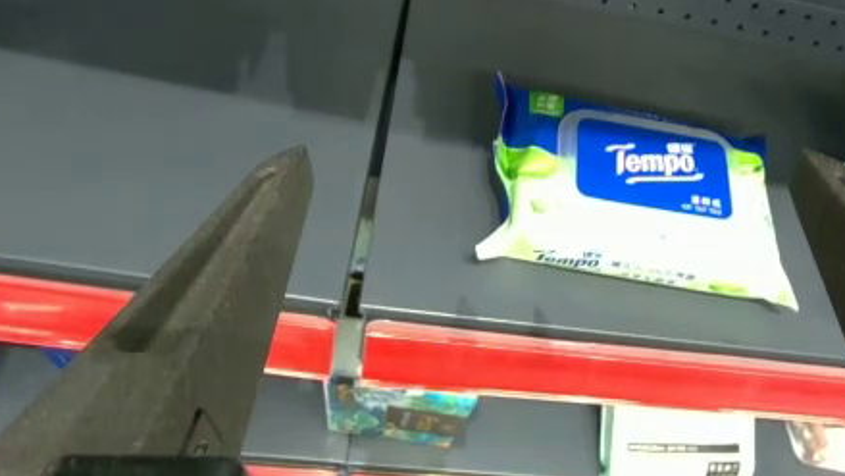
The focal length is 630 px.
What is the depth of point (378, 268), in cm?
36.0
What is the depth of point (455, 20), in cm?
50.3
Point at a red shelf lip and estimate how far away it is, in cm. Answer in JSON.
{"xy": [439, 357], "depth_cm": 35.0}
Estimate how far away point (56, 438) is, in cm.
6.5
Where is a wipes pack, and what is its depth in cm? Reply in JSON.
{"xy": [638, 193], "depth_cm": 37.2}
